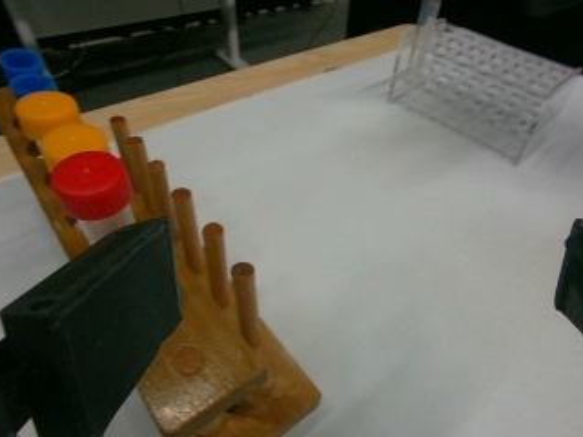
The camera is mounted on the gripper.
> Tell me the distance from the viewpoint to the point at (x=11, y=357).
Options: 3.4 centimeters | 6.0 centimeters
6.0 centimeters
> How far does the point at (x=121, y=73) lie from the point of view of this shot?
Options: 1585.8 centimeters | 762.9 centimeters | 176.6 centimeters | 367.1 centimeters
176.6 centimeters
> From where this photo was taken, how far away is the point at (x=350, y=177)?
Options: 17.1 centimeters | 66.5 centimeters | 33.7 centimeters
33.7 centimeters
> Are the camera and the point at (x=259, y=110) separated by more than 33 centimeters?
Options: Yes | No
Yes
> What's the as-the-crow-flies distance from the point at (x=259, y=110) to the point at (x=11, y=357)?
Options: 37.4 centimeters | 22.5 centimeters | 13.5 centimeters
37.4 centimeters
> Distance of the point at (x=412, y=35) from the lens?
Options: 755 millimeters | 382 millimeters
382 millimeters
